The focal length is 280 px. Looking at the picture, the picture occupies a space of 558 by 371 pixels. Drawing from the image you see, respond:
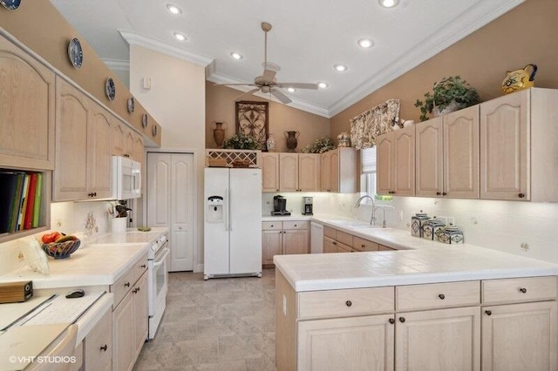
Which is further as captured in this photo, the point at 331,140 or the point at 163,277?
the point at 331,140

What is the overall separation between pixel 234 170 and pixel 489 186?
3416 mm

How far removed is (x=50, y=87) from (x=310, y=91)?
13.7 ft

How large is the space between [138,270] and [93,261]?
406 mm

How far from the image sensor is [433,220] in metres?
2.96

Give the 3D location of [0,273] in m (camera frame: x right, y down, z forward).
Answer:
(-1.65, 0.52, 1.68)

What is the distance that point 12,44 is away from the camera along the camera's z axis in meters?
1.32

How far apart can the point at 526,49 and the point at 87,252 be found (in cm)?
380

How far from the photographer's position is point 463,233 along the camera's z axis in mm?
2688

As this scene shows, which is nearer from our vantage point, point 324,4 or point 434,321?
point 434,321

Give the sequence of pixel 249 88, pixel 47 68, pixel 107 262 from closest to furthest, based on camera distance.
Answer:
1. pixel 47 68
2. pixel 107 262
3. pixel 249 88

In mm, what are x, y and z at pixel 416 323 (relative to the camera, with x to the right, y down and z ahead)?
(838, 843, 1730)

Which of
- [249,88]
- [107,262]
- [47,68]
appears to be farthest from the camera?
[249,88]

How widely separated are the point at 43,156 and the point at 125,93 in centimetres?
175

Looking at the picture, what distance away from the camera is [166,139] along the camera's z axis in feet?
16.2

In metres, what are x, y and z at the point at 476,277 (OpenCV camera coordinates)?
(1.26, 0.59, 1.81)

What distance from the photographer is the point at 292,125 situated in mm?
5906

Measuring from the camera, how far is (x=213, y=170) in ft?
15.0

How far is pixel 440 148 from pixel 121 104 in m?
3.15

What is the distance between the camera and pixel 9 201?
1337 millimetres

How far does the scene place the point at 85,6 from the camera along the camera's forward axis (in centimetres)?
390

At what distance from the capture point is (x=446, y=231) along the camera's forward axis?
272cm

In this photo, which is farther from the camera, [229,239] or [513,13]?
[229,239]
